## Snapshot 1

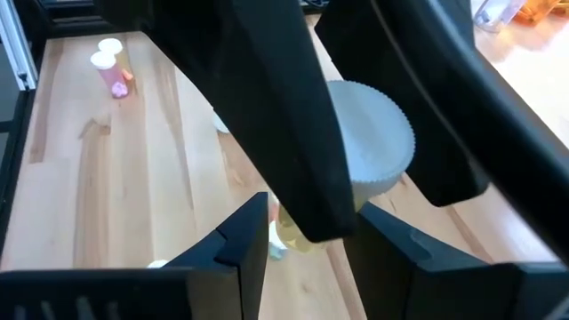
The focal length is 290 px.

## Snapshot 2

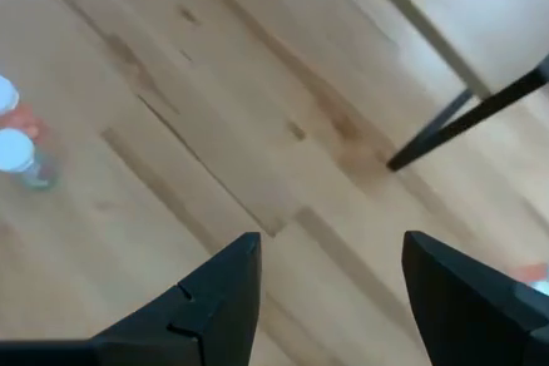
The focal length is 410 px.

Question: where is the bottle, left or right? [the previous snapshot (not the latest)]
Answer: right

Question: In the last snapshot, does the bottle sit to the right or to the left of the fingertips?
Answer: left

